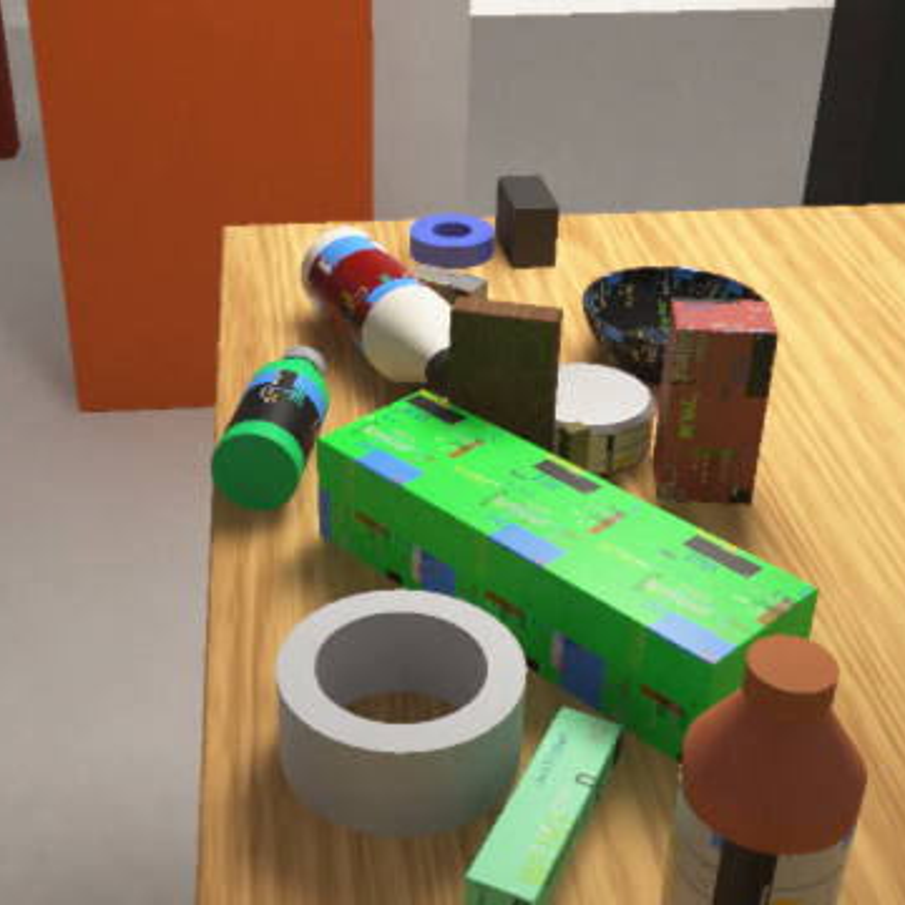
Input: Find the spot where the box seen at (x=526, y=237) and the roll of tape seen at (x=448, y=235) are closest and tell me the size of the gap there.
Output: approx. 0.3in
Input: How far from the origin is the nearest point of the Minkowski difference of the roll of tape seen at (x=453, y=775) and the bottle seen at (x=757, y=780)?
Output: approx. 3.3in
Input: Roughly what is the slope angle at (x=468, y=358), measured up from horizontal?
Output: approx. 90 deg
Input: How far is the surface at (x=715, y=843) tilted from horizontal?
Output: approx. 90 deg
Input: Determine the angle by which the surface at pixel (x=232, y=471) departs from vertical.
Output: approx. 0 deg
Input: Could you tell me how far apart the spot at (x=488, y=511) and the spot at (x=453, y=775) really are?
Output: approx. 6.0in
